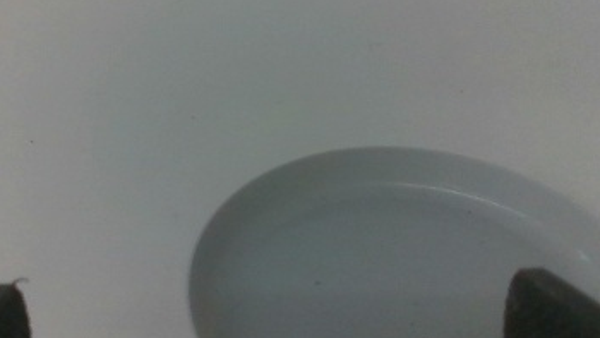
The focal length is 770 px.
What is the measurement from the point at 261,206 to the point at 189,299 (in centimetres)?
6.5

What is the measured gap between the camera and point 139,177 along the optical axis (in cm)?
38.4

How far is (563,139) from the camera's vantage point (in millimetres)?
425

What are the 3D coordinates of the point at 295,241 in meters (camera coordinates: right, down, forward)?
(-0.002, 0.032, 0.350)

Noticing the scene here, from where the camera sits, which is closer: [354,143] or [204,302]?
[204,302]

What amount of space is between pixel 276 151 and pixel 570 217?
0.145 metres

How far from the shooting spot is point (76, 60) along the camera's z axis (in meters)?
0.478

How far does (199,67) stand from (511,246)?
0.725 feet

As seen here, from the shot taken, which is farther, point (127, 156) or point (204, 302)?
point (127, 156)

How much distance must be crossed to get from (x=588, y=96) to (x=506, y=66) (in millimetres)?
53

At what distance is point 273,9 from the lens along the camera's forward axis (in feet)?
1.792

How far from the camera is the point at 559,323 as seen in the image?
0.102 meters

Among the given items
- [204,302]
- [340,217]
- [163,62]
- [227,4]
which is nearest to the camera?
[204,302]

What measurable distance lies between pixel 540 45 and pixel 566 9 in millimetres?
64

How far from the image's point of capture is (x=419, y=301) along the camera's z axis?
1.064ft

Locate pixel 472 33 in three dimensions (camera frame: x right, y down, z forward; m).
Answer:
(0.115, -0.091, 0.524)

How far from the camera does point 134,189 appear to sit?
1.236 ft

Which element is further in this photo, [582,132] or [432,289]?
[582,132]

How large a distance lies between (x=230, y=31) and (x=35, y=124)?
6.10 inches

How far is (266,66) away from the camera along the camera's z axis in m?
0.481

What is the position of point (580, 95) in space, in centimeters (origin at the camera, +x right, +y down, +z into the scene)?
(16.3, -4.3, 46.3)

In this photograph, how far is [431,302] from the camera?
1.061 ft

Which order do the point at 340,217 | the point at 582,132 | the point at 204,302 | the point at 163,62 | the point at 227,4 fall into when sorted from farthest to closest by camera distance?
1. the point at 227,4
2. the point at 163,62
3. the point at 582,132
4. the point at 340,217
5. the point at 204,302
